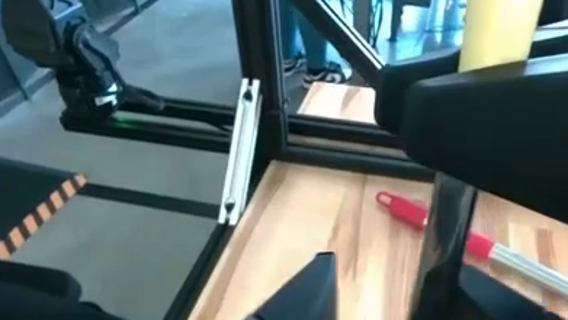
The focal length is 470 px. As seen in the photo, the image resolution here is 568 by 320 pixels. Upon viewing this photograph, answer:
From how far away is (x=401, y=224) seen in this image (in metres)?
0.48

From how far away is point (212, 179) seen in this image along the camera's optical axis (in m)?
0.56

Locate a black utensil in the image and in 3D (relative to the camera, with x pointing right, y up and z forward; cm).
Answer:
(437, 274), at (3.1, -2.3, 9.1)

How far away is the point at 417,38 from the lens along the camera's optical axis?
2531mm

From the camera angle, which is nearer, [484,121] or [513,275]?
[484,121]

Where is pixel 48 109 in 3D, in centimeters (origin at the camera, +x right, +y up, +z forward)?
(-111.9, 23.4, 246.6)

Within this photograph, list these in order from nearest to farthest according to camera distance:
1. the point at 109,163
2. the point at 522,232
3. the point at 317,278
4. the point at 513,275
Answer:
the point at 317,278 < the point at 513,275 < the point at 522,232 < the point at 109,163

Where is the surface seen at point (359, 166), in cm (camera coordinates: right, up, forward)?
(8.9, -0.8, 54.7)

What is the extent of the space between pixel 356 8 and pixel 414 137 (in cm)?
158.0

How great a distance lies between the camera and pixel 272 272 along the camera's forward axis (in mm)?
445

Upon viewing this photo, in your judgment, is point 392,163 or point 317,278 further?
point 392,163

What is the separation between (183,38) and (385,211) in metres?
2.71

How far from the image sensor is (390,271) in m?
0.43

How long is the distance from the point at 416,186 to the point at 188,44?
2596 mm

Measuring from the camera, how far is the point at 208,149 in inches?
23.73

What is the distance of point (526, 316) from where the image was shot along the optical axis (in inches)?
2.70

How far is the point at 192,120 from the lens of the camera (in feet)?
2.10
